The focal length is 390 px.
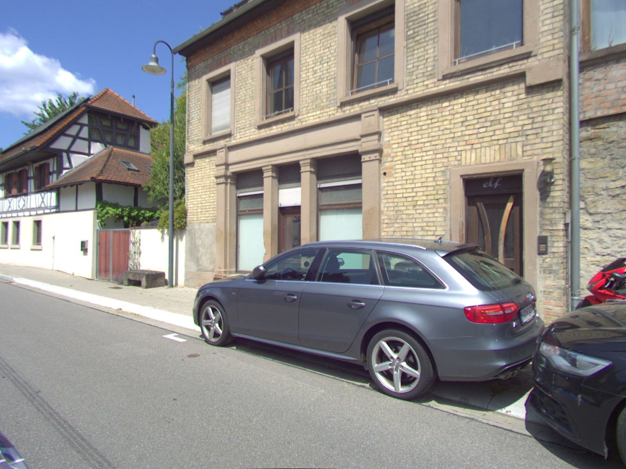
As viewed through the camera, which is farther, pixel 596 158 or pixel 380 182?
pixel 380 182

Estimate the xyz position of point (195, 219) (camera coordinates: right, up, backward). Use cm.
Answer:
(-344, 44, -1130)

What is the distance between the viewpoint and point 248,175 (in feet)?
33.7

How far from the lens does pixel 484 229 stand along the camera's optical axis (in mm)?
6579

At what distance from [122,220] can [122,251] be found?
2.20 meters

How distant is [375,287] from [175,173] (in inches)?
370

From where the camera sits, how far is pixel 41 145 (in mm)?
16469

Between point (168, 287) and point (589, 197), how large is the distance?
10187 millimetres

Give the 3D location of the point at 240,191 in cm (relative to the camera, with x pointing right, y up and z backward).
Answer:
(-198, 114, -1049)

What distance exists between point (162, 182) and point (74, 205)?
5327 mm

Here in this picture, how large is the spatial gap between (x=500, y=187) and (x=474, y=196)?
1.34ft

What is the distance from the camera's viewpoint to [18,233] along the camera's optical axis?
2018cm

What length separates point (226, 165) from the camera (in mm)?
10365

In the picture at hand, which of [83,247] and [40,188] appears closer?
[83,247]

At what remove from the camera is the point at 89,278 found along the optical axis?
14.9 m

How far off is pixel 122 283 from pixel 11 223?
488 inches

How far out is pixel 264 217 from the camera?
1002cm

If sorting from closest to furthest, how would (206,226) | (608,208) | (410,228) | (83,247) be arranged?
(608,208) → (410,228) → (206,226) → (83,247)

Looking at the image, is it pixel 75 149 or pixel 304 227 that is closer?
pixel 304 227

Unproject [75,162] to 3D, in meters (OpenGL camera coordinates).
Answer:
(-11.15, 3.28, -17.80)

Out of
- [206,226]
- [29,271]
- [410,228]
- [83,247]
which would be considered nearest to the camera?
[410,228]

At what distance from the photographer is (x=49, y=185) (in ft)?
58.0

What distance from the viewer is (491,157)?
20.4 feet
